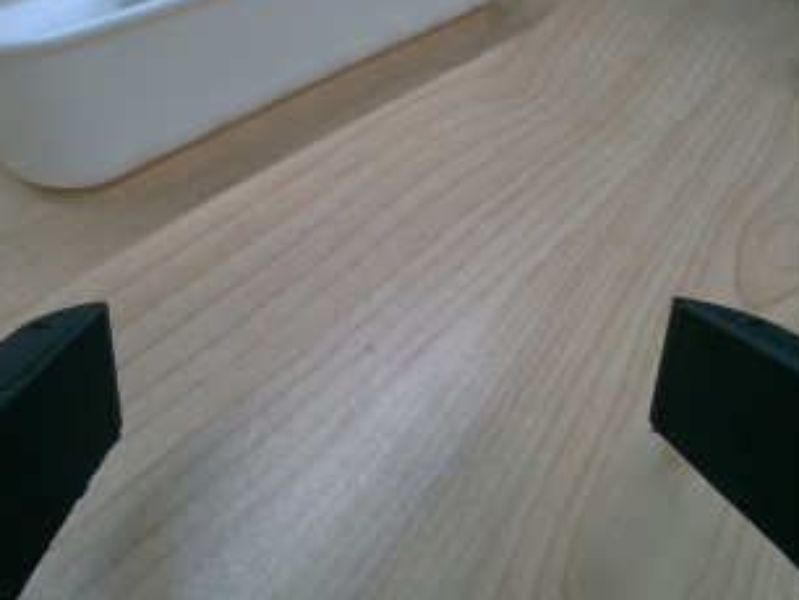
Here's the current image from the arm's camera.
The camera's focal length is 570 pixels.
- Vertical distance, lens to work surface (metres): 0.114
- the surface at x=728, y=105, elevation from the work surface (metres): 0.000
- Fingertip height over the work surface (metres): 0.021
